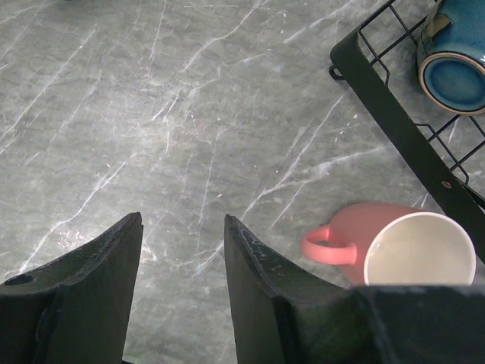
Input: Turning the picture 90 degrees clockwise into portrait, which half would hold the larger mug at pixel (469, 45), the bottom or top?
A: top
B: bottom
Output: B
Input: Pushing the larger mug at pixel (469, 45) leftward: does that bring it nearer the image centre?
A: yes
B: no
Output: A
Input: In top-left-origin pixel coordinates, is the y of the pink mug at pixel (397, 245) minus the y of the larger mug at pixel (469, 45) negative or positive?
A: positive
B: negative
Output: A
